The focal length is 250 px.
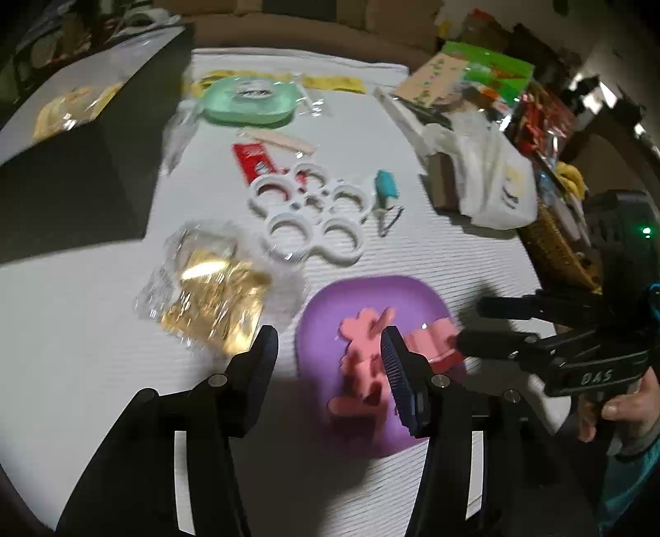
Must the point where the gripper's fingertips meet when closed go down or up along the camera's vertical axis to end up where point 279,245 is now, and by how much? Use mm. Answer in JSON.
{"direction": "up", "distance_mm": 52}

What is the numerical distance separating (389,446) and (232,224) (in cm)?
21.4

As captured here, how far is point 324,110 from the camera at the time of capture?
321 millimetres

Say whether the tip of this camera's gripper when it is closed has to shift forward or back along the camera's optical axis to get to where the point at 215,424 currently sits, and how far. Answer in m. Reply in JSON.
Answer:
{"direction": "back", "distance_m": 0.074}

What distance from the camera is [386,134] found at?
0.331 metres

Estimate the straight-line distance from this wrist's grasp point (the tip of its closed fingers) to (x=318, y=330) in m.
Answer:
0.046

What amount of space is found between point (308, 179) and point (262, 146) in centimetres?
6.8

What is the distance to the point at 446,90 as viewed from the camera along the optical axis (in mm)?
339

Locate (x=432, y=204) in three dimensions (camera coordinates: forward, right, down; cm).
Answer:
(28.3, 12.8, -7.5)

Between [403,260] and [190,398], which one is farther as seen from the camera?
[403,260]

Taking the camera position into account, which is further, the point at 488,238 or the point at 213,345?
the point at 488,238

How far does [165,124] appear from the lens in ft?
0.707

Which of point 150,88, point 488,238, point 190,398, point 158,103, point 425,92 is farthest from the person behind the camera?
point 425,92

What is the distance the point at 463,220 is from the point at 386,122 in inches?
7.88

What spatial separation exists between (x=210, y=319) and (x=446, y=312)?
186mm

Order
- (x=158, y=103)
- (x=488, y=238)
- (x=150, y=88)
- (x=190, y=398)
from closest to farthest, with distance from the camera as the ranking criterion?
1. (x=190, y=398)
2. (x=150, y=88)
3. (x=158, y=103)
4. (x=488, y=238)

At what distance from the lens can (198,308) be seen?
0.514ft

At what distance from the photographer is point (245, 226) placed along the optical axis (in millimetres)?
201

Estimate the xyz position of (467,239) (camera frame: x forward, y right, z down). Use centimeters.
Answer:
(27.4, 17.2, -3.4)

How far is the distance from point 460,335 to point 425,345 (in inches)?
1.10

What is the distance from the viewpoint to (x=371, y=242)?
9.00 inches

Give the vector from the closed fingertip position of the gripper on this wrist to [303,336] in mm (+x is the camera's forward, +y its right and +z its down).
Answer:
(37, -16, 12)

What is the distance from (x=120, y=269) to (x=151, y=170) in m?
0.100

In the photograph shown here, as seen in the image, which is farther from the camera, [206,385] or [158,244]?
[158,244]

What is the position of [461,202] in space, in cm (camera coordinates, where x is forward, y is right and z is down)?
(26.1, 15.8, -7.5)

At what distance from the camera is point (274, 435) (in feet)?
0.448

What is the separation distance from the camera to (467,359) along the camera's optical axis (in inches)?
7.77
